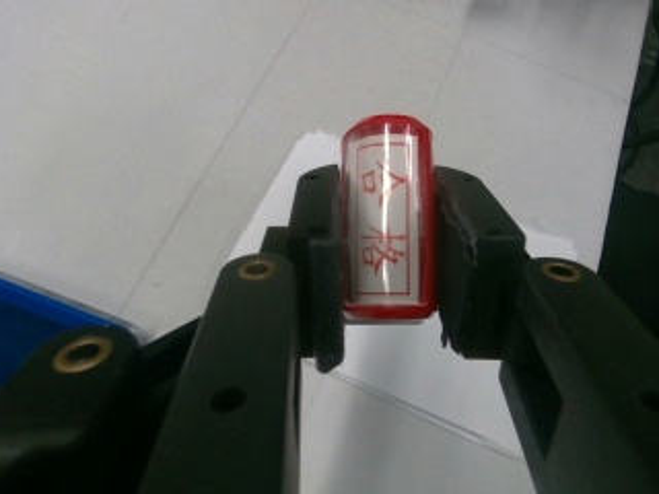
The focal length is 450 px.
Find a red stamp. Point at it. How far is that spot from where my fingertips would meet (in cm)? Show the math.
Where the fingertips would meet: pixel (374, 227), depth ≈ 10.8 cm
Red stamp: pixel (388, 221), depth ≈ 10.1 cm
Forward = object depth − fingertip depth = 10.1 − 10.8 = -0.7 cm
Right of the fingertips ≈ 0.3 cm
Down from the fingertips ≈ -0.1 cm
Straight-line distance = √(forward² + right² + down²) = √((-0.7)² + 0.3² + (-0.1)²) = 0.8 cm
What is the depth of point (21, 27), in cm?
23.8
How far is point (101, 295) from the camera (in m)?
0.196
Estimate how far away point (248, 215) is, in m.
0.216
